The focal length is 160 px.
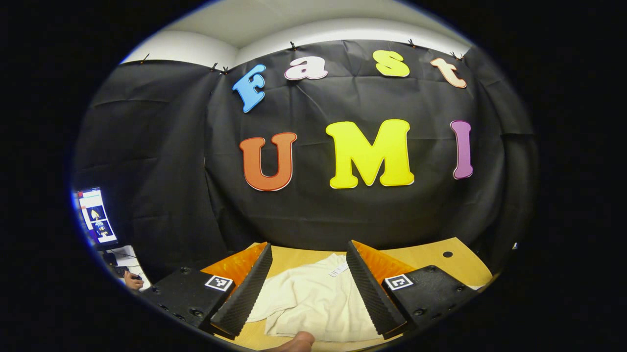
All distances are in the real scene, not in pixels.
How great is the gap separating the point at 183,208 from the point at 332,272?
0.864 metres

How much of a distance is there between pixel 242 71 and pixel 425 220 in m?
1.434

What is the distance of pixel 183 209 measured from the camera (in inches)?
26.21

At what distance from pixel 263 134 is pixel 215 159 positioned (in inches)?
13.27

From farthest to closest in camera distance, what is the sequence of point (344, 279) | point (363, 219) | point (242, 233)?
point (242, 233), point (363, 219), point (344, 279)

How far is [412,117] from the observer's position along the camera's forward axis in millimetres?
504

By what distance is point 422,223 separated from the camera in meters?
0.549

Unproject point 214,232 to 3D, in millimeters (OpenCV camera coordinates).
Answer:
(-622, 385, 799)

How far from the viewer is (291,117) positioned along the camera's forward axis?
0.672 m

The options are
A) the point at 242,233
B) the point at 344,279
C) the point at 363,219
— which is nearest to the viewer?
the point at 344,279

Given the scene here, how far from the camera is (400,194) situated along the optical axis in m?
0.545

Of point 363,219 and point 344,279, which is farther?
point 363,219

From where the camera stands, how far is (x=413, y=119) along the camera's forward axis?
0.503m

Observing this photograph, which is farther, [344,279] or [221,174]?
[221,174]

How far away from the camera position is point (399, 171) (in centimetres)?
53.4

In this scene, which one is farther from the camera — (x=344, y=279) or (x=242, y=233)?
(x=242, y=233)

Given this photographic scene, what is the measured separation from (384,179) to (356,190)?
0.398 feet

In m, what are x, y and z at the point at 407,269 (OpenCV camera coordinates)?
(0.067, 0.073, 0.078)

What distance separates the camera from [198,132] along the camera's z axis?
2.440 feet

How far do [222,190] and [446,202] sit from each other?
1.158 m

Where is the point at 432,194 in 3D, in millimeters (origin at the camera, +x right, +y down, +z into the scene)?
(502, 75, 512)

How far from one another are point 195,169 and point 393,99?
1.107 meters

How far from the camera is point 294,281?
435 mm
